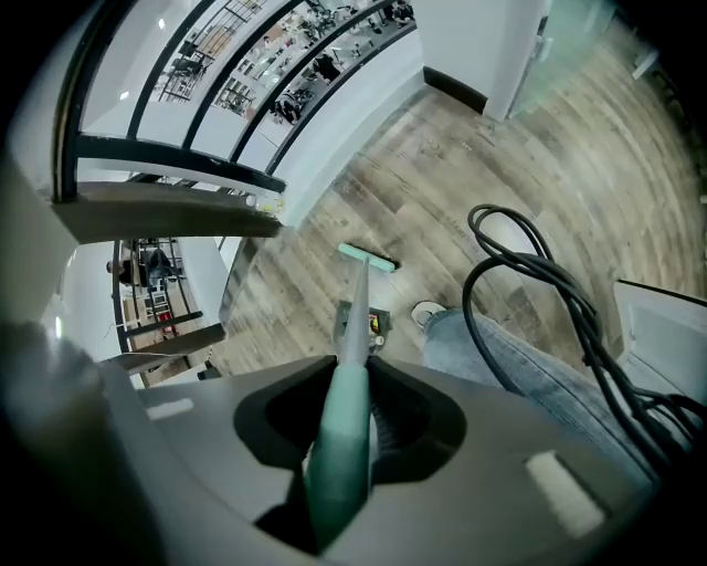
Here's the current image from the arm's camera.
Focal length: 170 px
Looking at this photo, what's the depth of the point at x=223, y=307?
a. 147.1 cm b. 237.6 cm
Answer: a
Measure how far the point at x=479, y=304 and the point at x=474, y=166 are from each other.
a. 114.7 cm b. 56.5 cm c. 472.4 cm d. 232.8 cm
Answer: b
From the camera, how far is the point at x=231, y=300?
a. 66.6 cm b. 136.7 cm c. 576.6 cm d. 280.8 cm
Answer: b
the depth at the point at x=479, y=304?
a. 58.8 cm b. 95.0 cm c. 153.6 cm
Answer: a
